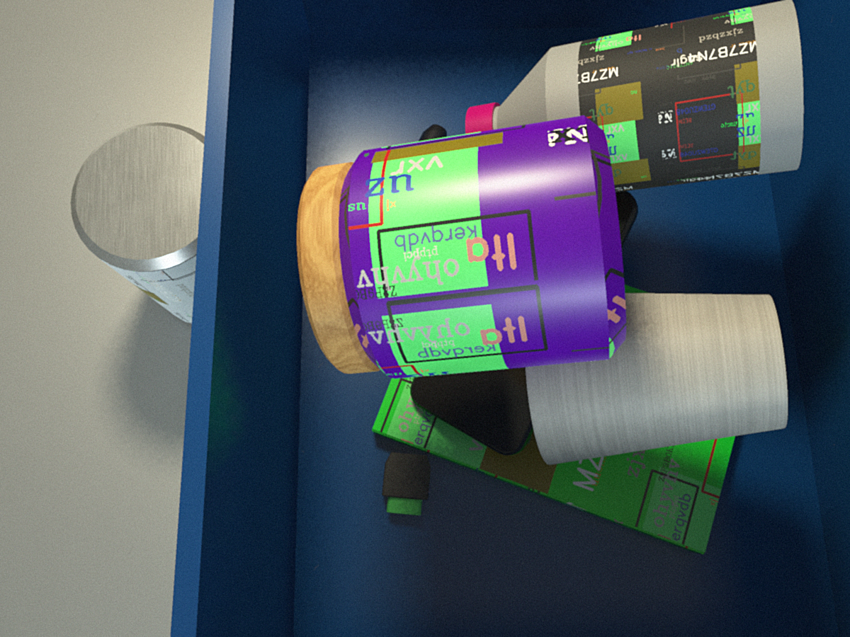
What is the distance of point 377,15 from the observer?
455mm

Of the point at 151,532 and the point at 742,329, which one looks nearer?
the point at 742,329

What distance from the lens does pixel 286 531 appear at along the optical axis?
14.36 inches

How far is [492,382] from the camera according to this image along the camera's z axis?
371 mm

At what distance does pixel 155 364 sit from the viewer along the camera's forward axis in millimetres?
419

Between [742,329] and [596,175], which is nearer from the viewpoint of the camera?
[596,175]

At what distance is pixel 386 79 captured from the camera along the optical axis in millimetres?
462

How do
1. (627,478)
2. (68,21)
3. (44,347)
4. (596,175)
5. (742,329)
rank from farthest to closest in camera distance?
(68,21) → (44,347) → (627,478) → (742,329) → (596,175)

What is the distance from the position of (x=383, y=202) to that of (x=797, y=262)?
28.7 centimetres

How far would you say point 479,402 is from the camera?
37.2 cm

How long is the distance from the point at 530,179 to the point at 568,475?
0.692 feet

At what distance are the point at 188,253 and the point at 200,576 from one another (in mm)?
149

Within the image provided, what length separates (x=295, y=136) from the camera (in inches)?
16.17

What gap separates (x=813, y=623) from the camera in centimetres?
37.7

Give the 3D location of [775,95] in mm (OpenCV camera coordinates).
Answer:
(134, -85, 276)

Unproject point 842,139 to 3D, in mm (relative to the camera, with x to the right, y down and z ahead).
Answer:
(211, -91, 364)

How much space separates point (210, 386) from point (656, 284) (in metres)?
0.28
